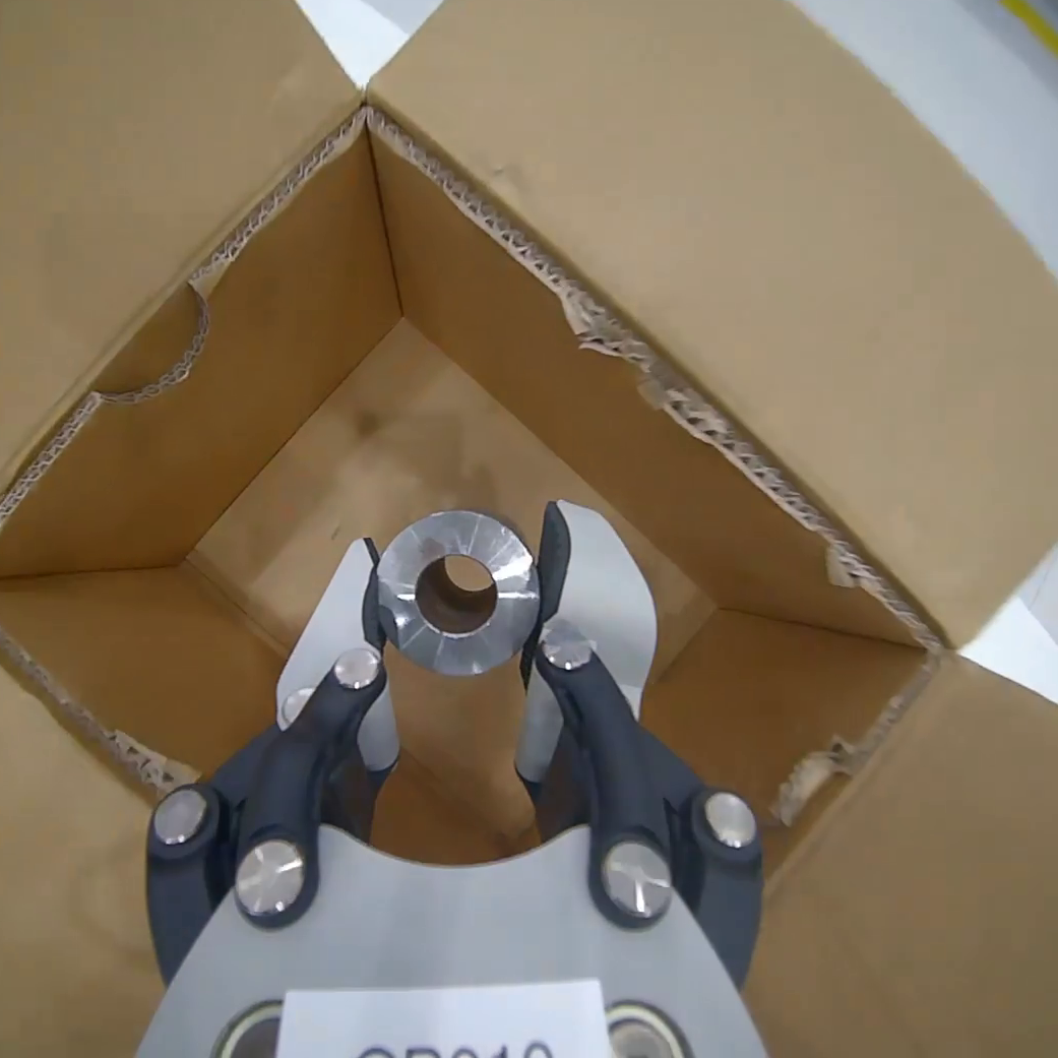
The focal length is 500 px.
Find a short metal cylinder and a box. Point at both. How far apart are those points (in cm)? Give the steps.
Short metal cylinder: pixel (447, 627), depth ≈ 10.5 cm
Box: pixel (186, 314), depth ≈ 17.5 cm
Offset in the image plane ≈ 13.9 cm
Depth offset = 17.5 - 10.5 = 7.0 cm
Straight-line distance = √(offset in the image plane² + depth offset²) = √(13.9² + 7.0²) = 15.6 cm
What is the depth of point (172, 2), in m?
0.13
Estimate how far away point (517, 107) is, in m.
0.17
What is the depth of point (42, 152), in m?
0.13
